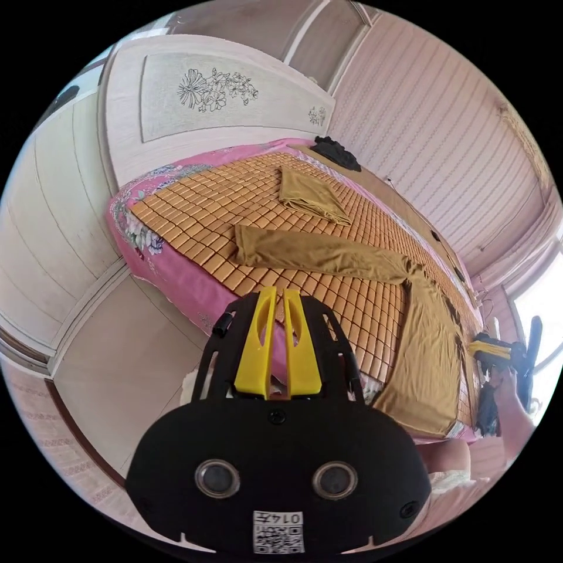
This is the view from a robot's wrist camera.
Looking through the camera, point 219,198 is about 37.9 cm away.
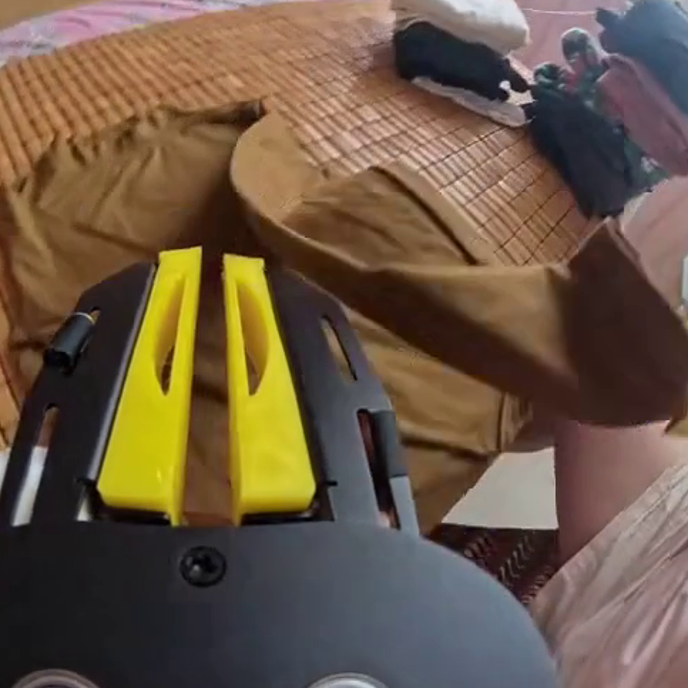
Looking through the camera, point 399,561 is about 5.8 cm away.
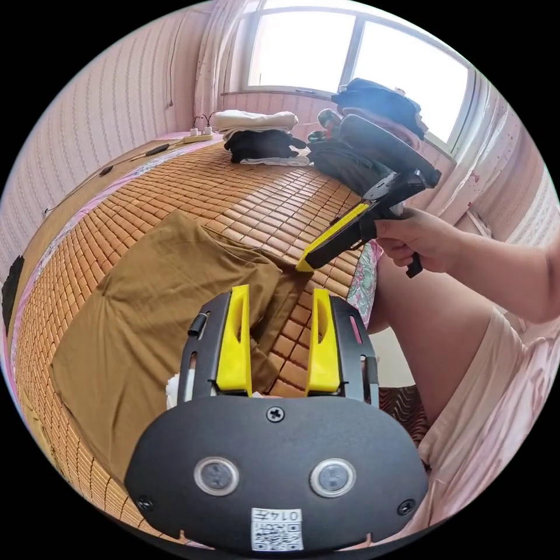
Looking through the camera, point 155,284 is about 21.7 cm away.
